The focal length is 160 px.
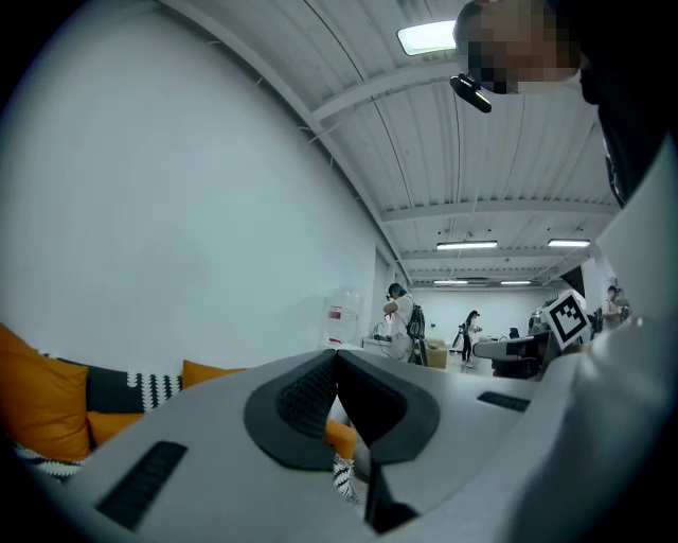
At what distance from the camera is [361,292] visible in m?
2.288

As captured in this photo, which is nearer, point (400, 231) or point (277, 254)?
point (277, 254)

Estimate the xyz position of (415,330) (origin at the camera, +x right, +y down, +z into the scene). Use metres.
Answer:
(0.995, 0.729, 1.799)

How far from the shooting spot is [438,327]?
4.587 meters

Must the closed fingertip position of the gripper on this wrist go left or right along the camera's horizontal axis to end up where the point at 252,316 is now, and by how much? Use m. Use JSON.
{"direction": "left", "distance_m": 0.522}

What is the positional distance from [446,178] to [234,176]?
234.0 cm

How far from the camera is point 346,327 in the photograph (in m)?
1.257

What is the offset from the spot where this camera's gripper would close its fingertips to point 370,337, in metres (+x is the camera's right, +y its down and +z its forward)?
(0.520, 0.952, 2.188)

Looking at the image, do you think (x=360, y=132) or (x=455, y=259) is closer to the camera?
(x=360, y=132)

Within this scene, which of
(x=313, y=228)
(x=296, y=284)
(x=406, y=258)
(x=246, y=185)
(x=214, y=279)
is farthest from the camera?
(x=406, y=258)

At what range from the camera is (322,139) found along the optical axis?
4.338 feet

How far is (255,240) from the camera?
95.1 centimetres

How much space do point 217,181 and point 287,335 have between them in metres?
1.123

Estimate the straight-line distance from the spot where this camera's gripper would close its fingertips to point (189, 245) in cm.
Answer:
91.0

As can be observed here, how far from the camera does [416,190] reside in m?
2.022

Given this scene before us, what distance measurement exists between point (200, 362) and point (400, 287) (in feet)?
7.308

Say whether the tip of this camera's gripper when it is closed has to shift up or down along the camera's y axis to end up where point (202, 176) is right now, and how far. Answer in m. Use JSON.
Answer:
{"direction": "up", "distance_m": 0.571}

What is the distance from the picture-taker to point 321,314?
4.895 ft

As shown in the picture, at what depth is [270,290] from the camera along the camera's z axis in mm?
1037

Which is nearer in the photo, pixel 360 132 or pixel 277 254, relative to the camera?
pixel 277 254

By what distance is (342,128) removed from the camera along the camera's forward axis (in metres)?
1.344

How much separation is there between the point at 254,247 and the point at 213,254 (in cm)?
26.2

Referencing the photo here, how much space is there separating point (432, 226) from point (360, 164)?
191.1cm

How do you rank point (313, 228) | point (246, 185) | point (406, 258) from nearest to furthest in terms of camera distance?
point (246, 185) → point (313, 228) → point (406, 258)

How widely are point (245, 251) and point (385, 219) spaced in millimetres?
2350

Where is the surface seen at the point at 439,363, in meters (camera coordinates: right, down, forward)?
(2.735, 2.422, 3.459)

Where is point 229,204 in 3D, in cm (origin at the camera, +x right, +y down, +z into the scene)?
(-61.8, -39.4, 79.5)
